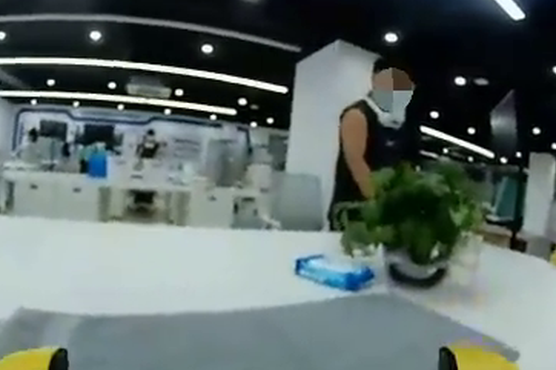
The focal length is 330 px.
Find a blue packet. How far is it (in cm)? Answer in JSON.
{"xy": [317, 267], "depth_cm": 71.6}
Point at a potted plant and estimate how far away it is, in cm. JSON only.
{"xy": [423, 211], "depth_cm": 65.1}
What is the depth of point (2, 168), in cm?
208.0
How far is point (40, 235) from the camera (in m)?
0.798
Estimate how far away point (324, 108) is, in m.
3.632
